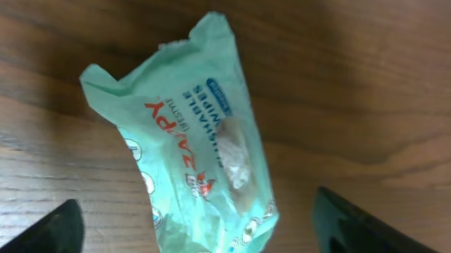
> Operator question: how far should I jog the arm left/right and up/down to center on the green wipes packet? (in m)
left: 0.004, then up: 0.028
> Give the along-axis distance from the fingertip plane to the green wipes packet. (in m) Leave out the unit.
0.028
